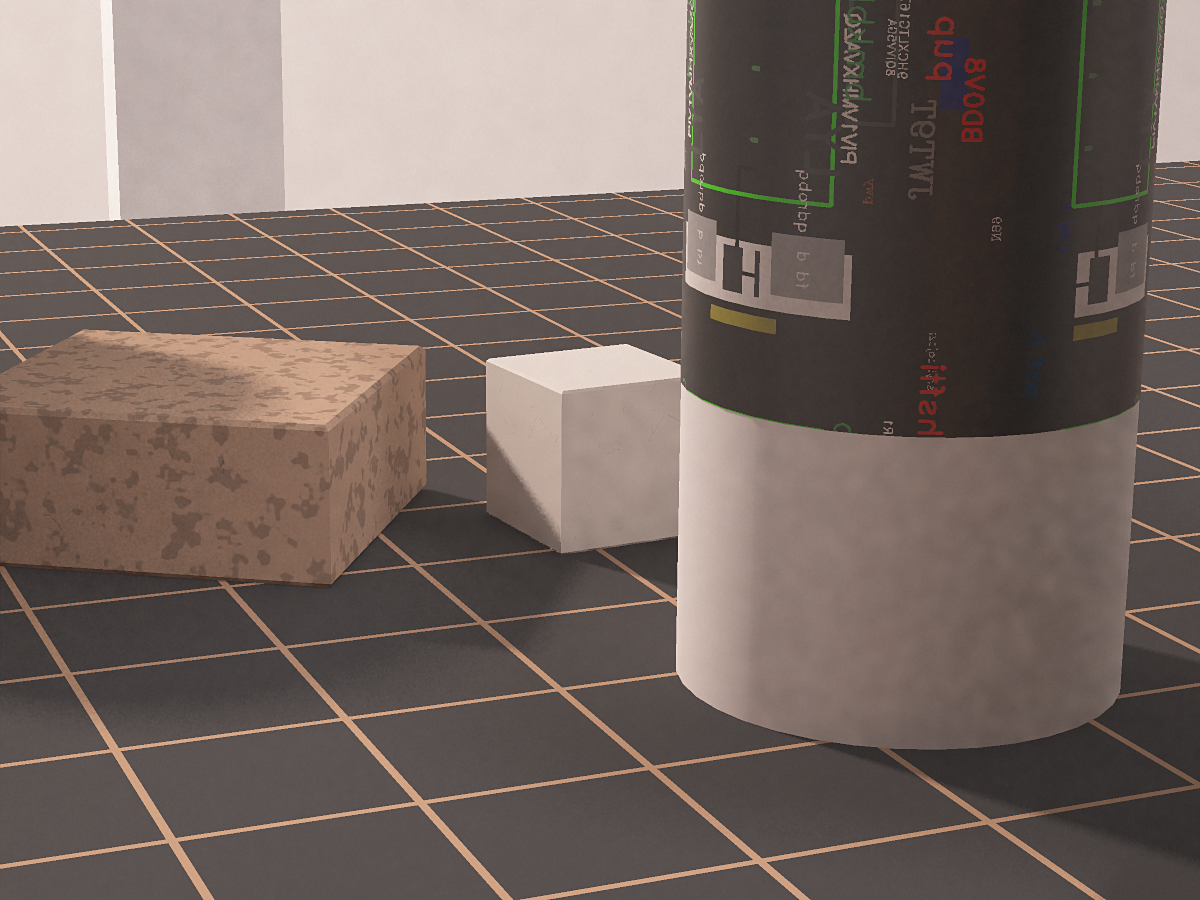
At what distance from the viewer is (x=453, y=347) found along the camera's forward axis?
0.532 metres

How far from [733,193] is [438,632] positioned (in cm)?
8.3

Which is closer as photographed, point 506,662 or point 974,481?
point 974,481

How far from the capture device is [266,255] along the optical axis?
0.637 metres

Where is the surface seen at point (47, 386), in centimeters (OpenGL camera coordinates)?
(-8.6, 1.0, -38.4)

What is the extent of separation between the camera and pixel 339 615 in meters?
0.356

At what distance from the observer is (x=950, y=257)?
292 millimetres

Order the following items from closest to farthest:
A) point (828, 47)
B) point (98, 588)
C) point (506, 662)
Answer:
point (828, 47) → point (506, 662) → point (98, 588)

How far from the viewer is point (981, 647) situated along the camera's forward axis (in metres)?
0.305

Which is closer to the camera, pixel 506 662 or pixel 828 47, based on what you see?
pixel 828 47

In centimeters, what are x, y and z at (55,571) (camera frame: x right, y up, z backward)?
(-8.2, -1.8, -37.5)

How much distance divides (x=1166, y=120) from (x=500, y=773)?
3.139m

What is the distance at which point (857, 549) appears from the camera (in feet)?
0.991

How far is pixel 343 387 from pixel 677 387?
5.2 cm

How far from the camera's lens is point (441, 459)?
0.441 meters

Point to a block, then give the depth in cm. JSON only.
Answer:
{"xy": [584, 446], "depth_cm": 38.2}

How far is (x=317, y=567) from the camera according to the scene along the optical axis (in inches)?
14.44

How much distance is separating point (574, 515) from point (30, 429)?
8.4cm
